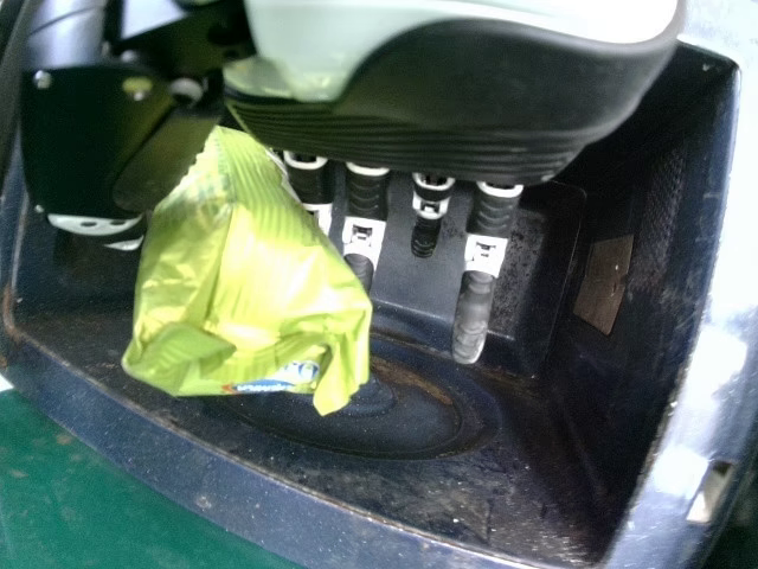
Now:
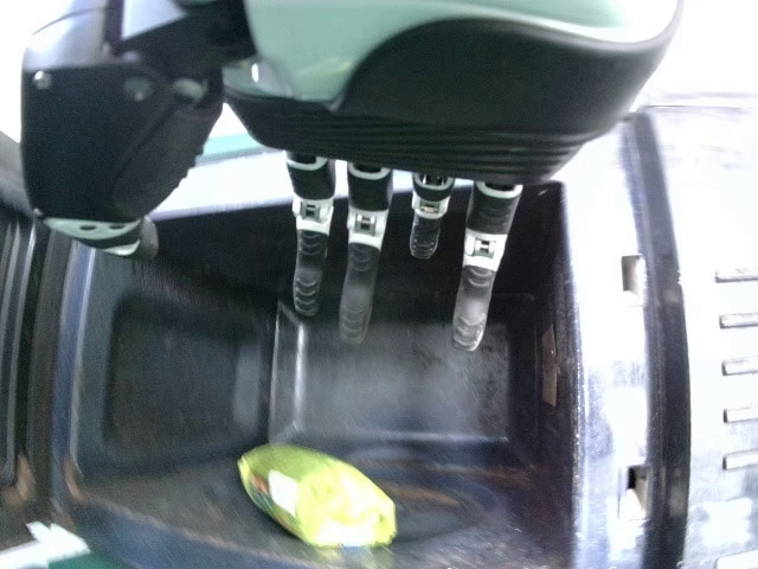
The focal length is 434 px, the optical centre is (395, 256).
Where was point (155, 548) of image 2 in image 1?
[91, 414]
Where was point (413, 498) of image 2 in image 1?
[403, 384]
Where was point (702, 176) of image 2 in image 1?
out of view
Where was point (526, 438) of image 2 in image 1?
[534, 344]
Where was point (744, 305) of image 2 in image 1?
out of view
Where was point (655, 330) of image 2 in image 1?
out of view
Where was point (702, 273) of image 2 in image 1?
out of view
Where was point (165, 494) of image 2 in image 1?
[116, 340]
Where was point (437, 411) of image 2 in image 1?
[445, 288]
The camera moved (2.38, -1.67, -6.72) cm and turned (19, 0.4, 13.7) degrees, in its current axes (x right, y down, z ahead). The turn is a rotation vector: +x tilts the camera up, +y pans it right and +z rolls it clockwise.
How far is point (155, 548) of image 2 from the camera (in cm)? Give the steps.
Same point in image 1: (91, 414)
Lens distortion: too large to triangulate
Depth ≈ 19.0 cm
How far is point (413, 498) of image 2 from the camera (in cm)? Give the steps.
Same point in image 1: (403, 384)
Lens distortion: too large to triangulate
Depth ≈ 32.7 cm
